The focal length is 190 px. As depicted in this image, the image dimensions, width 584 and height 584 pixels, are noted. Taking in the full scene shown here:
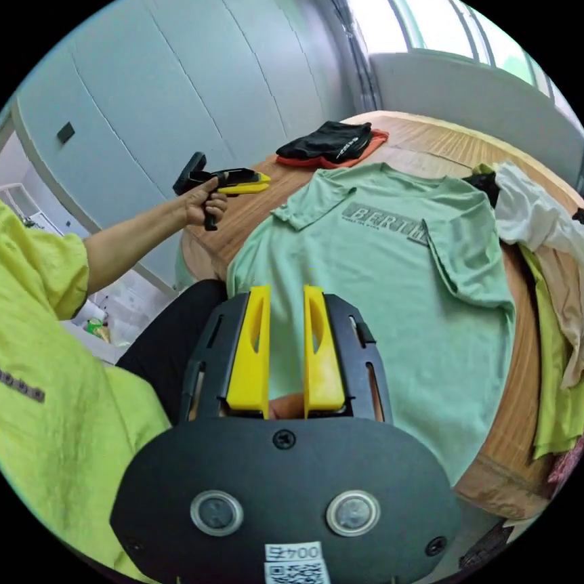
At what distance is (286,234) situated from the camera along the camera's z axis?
42.3 cm

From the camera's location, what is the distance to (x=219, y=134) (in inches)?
38.86

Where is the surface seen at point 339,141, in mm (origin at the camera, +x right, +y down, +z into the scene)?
(176, -560, 564)

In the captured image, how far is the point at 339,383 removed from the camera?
0.07 m

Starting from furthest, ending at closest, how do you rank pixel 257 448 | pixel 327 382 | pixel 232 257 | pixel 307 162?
pixel 307 162
pixel 232 257
pixel 327 382
pixel 257 448

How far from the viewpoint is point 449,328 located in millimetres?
215

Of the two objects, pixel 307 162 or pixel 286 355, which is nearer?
pixel 286 355

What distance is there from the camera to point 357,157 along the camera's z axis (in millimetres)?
538

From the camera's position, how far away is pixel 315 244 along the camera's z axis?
380mm

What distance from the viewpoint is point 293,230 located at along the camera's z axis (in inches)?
16.80

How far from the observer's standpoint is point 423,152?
493 millimetres

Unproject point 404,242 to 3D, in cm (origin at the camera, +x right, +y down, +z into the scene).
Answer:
(21.4, -9.5, 31.8)

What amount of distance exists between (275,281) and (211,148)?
4.190 feet

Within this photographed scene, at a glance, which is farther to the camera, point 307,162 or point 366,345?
point 307,162

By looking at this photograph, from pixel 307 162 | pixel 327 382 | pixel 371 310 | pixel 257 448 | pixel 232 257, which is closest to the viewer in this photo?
pixel 257 448

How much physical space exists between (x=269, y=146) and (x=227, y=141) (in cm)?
36.9

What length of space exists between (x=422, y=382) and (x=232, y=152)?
1.58 m

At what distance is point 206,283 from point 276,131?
4.997 feet

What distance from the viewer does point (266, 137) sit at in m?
1.21

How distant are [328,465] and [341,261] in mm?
325

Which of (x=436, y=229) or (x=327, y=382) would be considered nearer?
(x=327, y=382)

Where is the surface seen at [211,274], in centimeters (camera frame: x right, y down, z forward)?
(-22.1, -5.0, 48.8)

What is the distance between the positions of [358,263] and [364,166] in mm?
374
